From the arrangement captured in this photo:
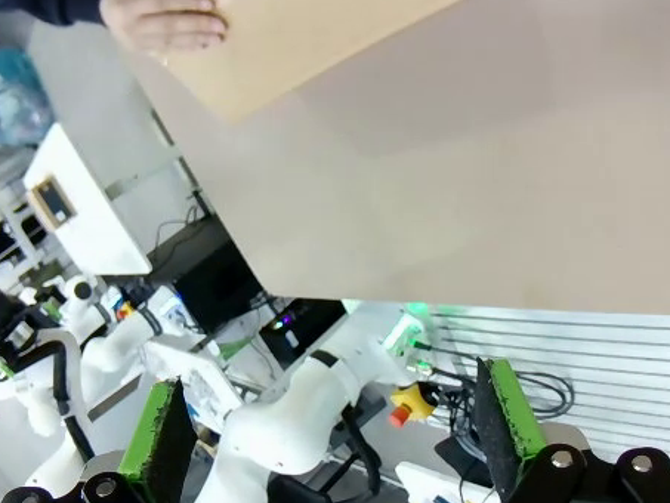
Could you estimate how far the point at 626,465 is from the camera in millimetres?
91

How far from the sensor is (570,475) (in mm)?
88

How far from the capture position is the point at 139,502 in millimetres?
89

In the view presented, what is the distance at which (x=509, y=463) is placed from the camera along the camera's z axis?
10.7 centimetres

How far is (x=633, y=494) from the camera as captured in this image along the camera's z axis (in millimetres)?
84

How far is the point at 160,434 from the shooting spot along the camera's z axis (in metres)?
0.11

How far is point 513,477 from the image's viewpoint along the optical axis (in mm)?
103

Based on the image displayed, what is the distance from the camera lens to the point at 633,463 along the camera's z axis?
0.297 ft

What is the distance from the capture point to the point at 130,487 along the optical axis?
0.306ft
